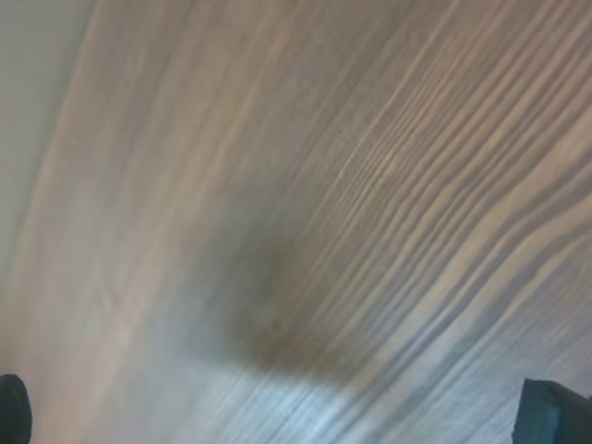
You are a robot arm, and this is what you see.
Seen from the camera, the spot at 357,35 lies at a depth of 368 mm.
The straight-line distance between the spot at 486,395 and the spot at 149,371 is 371 mm.
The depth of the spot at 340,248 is 372 mm.
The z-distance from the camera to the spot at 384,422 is 341 mm.
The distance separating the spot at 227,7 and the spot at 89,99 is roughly 299 mm.
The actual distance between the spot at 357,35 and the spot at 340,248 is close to 153 mm.
